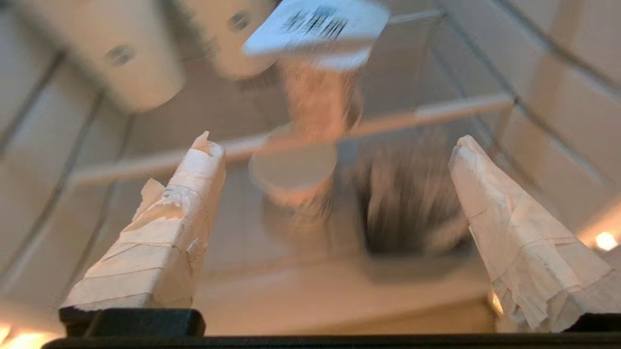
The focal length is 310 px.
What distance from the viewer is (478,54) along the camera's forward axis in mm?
232

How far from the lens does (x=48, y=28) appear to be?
19.9 centimetres

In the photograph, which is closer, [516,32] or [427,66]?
[516,32]

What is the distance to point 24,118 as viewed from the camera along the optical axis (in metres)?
0.185

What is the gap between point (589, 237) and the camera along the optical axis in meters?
0.172

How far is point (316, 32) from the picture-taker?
159mm

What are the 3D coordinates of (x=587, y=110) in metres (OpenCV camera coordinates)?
(0.137, -0.033, 0.154)

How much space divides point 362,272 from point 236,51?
0.223 meters

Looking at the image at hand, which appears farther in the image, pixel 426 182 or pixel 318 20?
pixel 426 182

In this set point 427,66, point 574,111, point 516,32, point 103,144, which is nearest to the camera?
point 574,111

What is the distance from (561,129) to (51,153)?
305 mm

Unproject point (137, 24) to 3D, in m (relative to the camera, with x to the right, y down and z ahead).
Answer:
(-0.112, -0.099, 0.203)

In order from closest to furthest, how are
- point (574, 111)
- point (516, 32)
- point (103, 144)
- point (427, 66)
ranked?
point (574, 111), point (516, 32), point (103, 144), point (427, 66)

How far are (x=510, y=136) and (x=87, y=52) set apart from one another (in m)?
0.287

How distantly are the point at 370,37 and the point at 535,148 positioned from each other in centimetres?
13.0

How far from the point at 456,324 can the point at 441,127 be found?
205 millimetres

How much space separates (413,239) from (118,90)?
24.2 centimetres

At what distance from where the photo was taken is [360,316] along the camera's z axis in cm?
28.5

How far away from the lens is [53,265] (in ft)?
0.643

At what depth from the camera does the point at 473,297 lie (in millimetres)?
302

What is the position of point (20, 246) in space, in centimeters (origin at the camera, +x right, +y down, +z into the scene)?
(-16.4, 4.0, 17.8)

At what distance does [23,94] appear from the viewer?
0.186 meters

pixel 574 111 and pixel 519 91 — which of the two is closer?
pixel 574 111
